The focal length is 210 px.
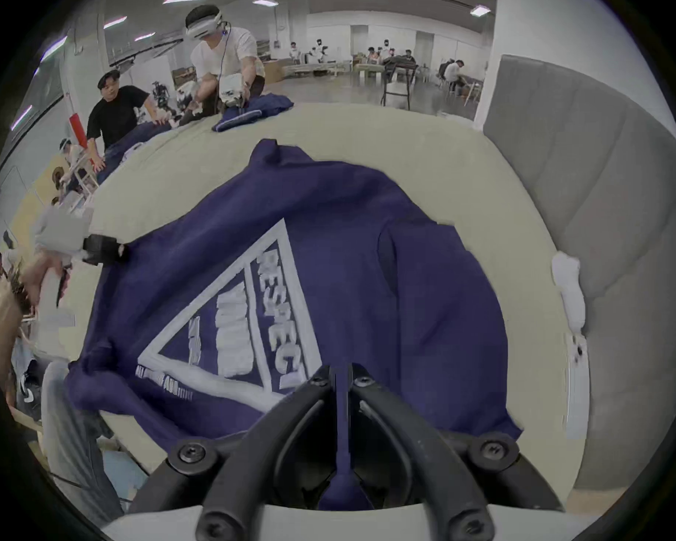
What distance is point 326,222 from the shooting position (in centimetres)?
23.2

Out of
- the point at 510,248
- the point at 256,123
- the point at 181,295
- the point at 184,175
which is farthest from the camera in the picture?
the point at 256,123

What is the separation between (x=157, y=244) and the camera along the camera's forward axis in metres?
0.258

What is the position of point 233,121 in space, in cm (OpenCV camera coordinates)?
(-37.3, -53.3, 56.8)

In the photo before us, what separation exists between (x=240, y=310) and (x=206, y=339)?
0.046 m

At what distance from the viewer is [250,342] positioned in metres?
0.180

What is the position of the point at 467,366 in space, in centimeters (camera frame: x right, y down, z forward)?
(10.1, 7.4, 13.2)

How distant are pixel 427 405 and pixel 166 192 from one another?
0.616m

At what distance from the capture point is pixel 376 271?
0.629ft

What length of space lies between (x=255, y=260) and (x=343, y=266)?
97 millimetres

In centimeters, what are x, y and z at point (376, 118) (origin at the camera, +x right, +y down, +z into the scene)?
(12.2, -49.6, 56.5)

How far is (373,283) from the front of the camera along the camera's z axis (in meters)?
0.185

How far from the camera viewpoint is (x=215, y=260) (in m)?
0.248

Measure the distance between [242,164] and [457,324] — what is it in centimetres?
48.8

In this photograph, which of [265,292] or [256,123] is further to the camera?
[256,123]

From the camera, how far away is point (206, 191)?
1.167 feet

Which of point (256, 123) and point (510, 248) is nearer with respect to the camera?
point (510, 248)

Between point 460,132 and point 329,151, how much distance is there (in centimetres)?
53.2

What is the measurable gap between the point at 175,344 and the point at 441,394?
25.4cm

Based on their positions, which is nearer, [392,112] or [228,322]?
[228,322]

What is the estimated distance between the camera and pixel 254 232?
26.9 centimetres

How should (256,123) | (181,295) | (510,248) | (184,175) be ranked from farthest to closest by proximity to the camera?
(256,123) → (184,175) → (510,248) → (181,295)

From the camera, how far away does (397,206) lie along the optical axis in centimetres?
25.2
